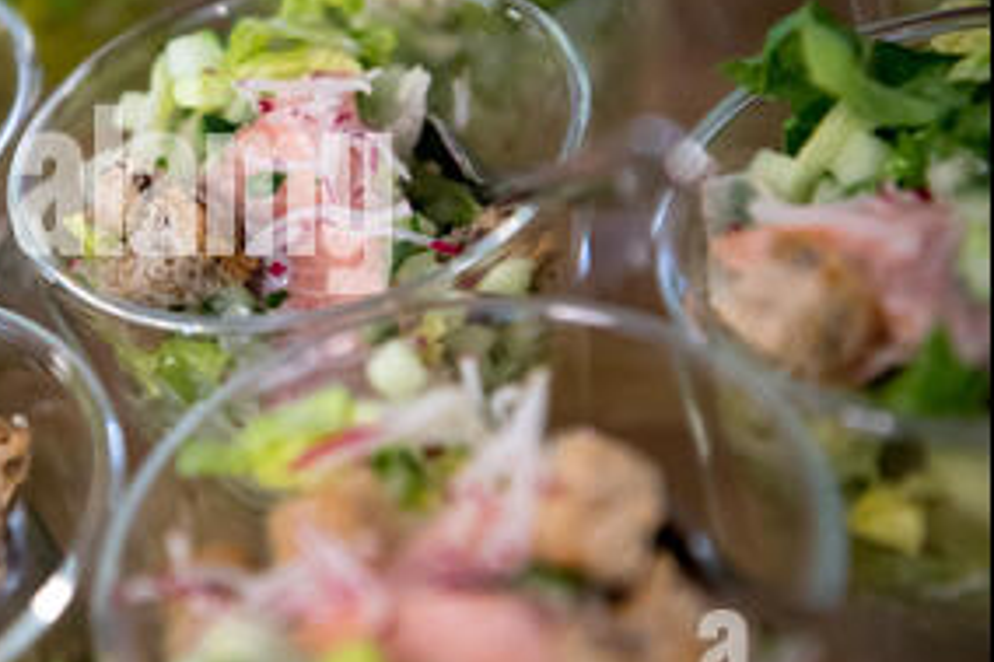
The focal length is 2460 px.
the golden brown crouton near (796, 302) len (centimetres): 2.2
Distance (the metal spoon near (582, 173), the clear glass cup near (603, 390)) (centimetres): 2.8
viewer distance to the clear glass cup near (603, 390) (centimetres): 28.6
